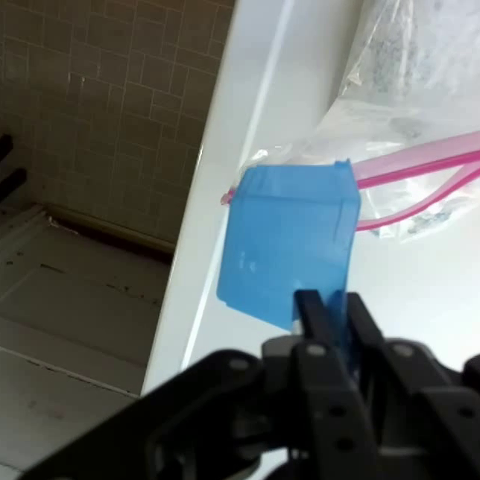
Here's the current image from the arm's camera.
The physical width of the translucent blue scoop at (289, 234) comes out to 4.0 centimeters.
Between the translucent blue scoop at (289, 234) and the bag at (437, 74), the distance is 26.4 centimeters.
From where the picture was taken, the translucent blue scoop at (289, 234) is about 17.2 centimeters away.
